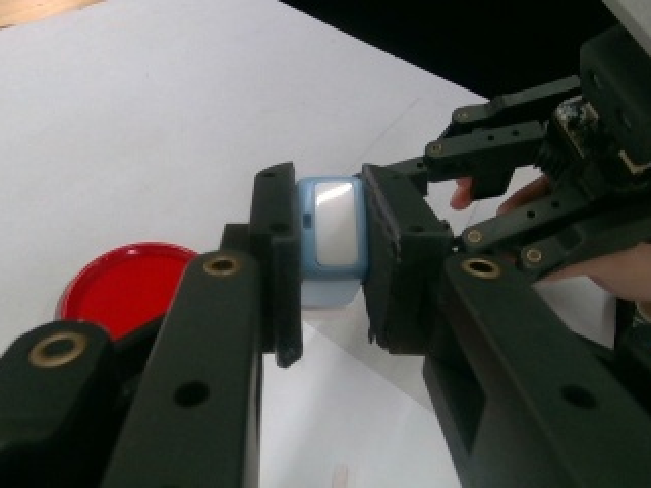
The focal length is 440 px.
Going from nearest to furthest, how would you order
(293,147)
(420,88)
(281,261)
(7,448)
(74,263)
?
(7,448)
(281,261)
(74,263)
(293,147)
(420,88)

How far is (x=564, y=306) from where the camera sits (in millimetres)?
292

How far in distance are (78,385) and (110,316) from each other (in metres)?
0.155

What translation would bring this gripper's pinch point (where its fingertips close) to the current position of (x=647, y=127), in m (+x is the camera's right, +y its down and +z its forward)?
(0.104, -0.032, 0.038)

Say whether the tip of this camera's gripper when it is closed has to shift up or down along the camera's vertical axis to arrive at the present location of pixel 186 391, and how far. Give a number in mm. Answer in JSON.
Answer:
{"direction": "down", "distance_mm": 23}

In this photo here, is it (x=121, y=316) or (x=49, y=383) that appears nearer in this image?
(x=49, y=383)

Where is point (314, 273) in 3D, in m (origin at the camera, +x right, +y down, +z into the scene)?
(-0.003, 0.007, 0.100)

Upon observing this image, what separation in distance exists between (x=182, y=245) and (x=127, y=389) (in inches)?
7.29

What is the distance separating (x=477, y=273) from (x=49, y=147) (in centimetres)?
28.1

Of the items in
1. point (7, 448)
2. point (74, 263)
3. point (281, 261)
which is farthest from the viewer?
point (74, 263)

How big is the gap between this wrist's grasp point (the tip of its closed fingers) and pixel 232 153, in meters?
0.216

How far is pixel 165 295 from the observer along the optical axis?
20.6cm

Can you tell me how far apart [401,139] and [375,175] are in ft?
0.917

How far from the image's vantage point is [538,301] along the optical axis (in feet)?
0.233

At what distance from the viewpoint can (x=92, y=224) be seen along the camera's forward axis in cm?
23.6

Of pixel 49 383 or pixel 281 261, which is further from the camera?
pixel 281 261

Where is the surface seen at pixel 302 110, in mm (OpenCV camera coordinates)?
(-20, -110, 365)

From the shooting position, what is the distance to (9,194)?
0.769 ft

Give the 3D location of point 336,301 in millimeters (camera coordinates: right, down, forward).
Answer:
(3, 15, 113)

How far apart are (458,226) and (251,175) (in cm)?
14.9

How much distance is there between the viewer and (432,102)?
43.0 cm

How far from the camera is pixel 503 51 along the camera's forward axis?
24.83 inches

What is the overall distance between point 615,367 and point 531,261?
11.2 centimetres

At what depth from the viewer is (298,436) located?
0.632 ft

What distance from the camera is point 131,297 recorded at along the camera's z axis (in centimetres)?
20.1

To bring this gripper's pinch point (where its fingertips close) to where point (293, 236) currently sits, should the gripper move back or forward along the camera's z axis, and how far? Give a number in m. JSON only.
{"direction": "back", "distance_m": 0.023}

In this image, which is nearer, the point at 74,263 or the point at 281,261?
the point at 281,261
